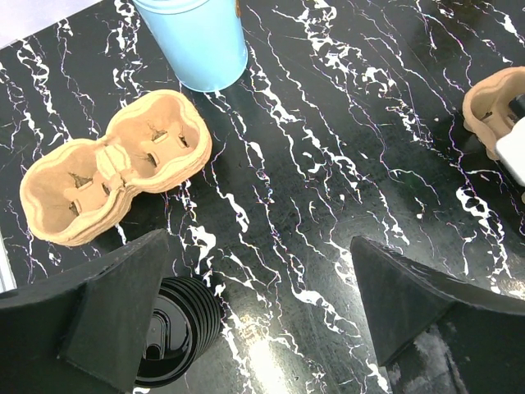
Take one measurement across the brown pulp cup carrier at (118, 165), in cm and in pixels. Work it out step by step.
True size ≈ 21.2 cm
Edge pixels: (28, 223), (199, 115)
Size in pixels = √((199 − 28)² + (223 − 115)²) = 202 px
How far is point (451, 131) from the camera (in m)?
0.39
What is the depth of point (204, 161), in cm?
36.1
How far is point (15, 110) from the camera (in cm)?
45.6
